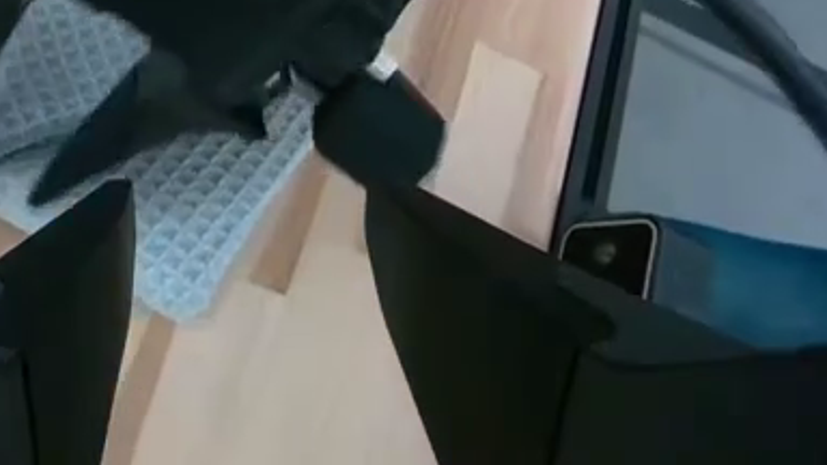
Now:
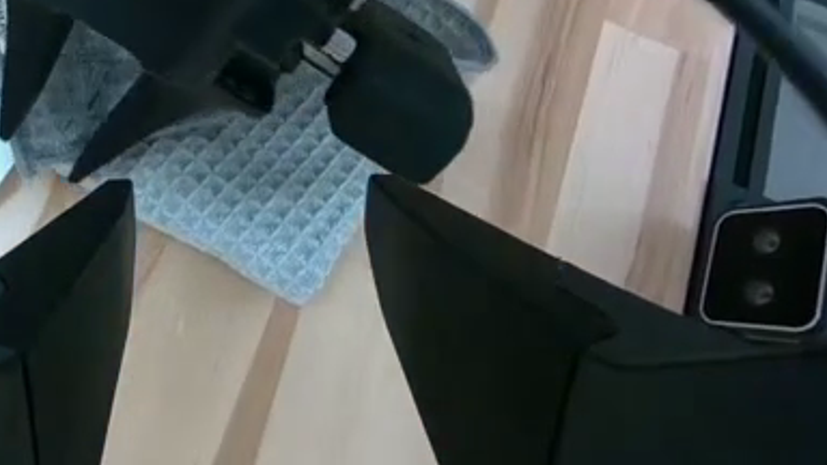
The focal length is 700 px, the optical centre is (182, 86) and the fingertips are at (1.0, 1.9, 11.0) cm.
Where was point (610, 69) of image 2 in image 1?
[480, 85]
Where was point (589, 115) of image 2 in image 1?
[459, 126]
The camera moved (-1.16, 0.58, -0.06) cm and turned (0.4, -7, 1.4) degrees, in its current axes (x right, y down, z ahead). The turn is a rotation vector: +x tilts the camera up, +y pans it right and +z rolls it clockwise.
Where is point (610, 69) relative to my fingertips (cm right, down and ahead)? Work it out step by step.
Same point in image 1: (480, 85)
Lens distortion: small, but there's too little parallax to triangulate reliably
Estimated depth ≈ 28.6 cm
Right of the camera ≈ 17.7 cm
Down from the camera ≈ -0.7 cm
From the fingertips = (right, down, depth) − fingertips = (17.7, -0.7, 28.6) − (1.0, 1.9, 11.0) = (16.7, -2.6, 17.6) cm
Between the fingers? no
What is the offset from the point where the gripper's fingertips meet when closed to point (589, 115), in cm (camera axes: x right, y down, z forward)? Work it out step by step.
Same point in image 1: (459, 126)
Lens distortion: small, but there's too little parallax to triangulate reliably
Estimated depth ≈ 27.9 cm
Right of the camera ≈ 16.4 cm
Down from the camera ≈ 1.1 cm
From the fingertips = (right, down, depth) − fingertips = (16.4, 1.1, 27.9) − (1.0, 1.9, 11.0) = (15.4, -0.8, 16.9) cm
Between the fingers? no
